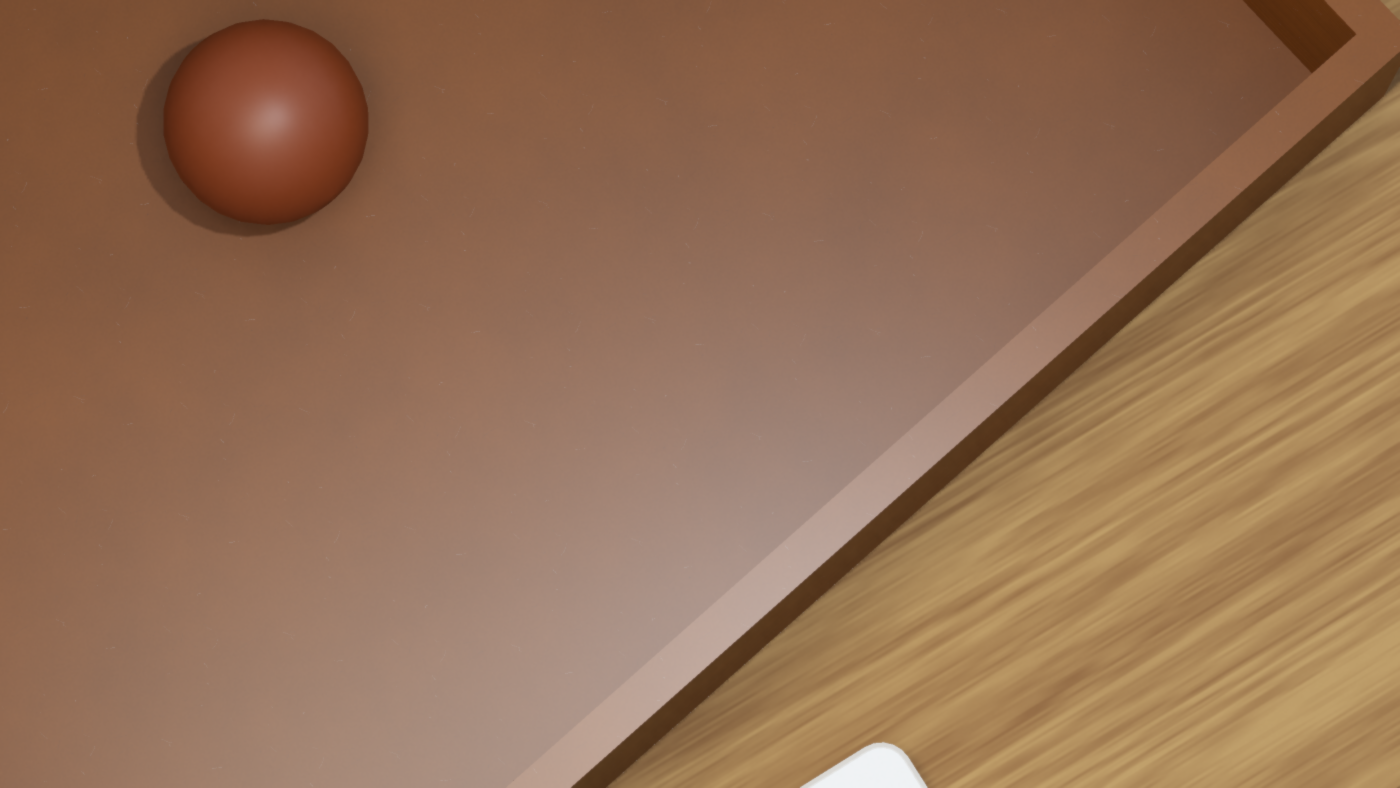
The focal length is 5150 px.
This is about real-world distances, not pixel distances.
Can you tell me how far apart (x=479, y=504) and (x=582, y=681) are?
2.66 inches

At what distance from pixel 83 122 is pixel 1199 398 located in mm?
381

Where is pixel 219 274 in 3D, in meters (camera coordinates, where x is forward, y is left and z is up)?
(1.700, 0.159, 0.039)

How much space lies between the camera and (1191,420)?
1.695m

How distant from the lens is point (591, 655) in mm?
1676

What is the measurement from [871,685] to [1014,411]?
0.333ft

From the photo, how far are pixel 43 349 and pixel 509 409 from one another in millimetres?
155

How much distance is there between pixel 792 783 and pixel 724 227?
186mm

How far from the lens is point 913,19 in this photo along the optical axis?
5.637 feet

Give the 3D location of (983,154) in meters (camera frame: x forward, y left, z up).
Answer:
(1.709, -0.094, 0.080)

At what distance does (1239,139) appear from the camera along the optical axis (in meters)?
1.636

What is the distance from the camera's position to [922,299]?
1.699 meters

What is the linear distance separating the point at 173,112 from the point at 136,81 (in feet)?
0.192

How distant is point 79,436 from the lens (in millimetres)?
1689

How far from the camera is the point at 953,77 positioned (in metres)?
1.714

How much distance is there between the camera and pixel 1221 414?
1696 millimetres

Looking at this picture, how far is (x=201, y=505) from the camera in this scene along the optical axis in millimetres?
1685

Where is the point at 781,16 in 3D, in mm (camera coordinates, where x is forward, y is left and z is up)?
(1718, -27, 126)
